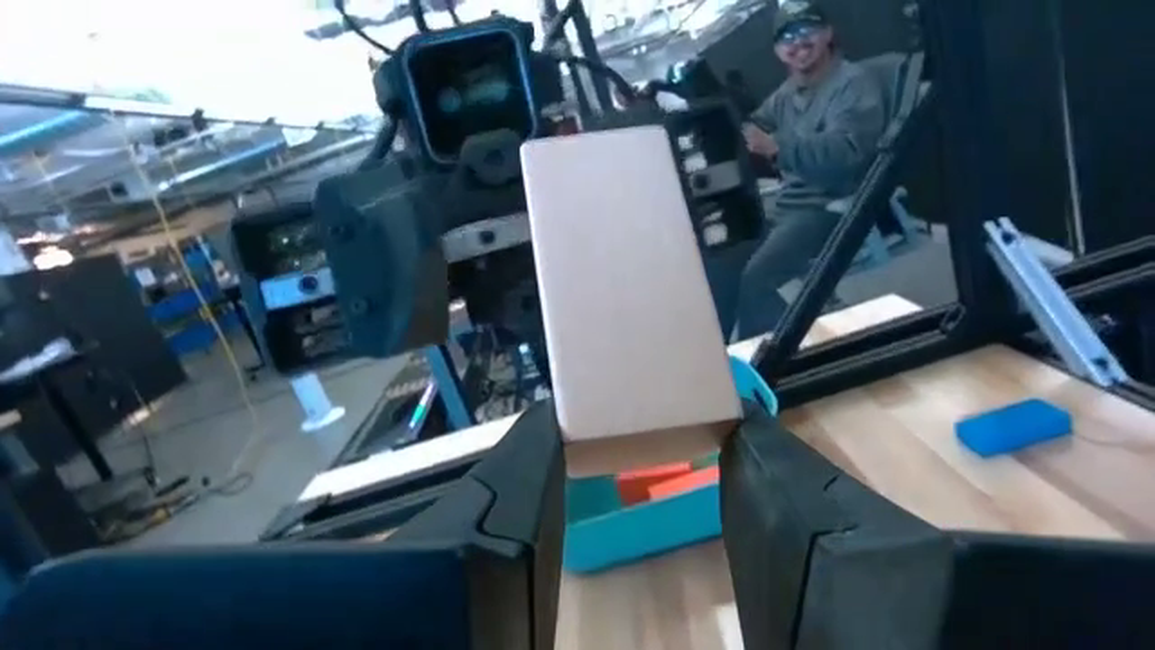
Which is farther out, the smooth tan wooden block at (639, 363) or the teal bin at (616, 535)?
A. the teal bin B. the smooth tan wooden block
A
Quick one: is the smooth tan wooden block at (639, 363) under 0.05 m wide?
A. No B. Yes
B
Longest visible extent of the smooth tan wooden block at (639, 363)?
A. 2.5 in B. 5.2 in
A
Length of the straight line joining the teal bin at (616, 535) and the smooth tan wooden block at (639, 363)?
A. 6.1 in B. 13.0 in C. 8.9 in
B
